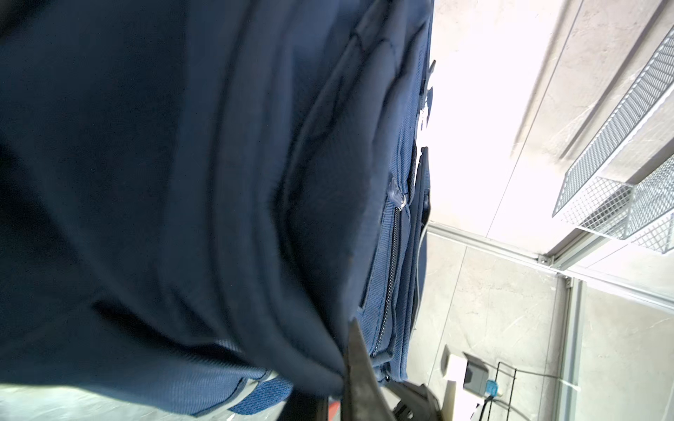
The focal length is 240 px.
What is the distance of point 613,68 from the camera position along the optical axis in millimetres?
311

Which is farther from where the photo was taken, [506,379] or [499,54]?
[506,379]

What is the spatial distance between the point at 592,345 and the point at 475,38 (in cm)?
81.9

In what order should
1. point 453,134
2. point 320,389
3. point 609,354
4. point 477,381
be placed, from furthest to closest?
point 609,354 → point 453,134 → point 477,381 → point 320,389

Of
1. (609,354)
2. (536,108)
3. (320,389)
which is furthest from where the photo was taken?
(609,354)

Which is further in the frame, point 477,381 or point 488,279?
point 488,279

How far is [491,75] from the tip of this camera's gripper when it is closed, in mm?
454

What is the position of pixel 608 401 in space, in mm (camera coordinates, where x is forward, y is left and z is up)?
(581, -673, -457)

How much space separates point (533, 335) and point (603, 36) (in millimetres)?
730

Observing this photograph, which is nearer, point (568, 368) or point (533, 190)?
point (533, 190)

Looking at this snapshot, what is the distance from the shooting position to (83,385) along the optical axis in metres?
0.066

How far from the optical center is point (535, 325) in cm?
70.1

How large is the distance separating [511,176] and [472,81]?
26.5 cm

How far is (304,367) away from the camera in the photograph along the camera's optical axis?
6.6 cm

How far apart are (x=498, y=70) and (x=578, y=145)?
20.8cm

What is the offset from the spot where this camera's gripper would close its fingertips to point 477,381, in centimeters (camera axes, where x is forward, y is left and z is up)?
(18.0, -16.6, -14.4)

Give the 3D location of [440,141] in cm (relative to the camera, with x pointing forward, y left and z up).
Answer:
(55.0, -24.4, 13.7)

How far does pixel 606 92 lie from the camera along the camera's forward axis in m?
0.337

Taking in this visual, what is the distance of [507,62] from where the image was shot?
35.7 cm

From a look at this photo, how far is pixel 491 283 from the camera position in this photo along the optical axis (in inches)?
31.11

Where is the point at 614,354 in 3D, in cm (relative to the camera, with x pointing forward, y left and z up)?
(61.6, -72.9, -37.1)

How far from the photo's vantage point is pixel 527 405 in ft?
2.055

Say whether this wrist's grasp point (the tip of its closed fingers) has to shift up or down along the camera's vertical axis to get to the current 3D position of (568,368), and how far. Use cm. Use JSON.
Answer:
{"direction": "down", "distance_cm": 35.7}

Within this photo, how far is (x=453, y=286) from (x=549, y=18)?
2.413ft

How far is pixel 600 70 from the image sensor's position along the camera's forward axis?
1.042ft

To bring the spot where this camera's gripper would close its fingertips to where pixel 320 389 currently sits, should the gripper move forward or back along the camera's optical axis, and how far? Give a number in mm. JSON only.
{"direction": "back", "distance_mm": 29}

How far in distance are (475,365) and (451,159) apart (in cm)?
43.5
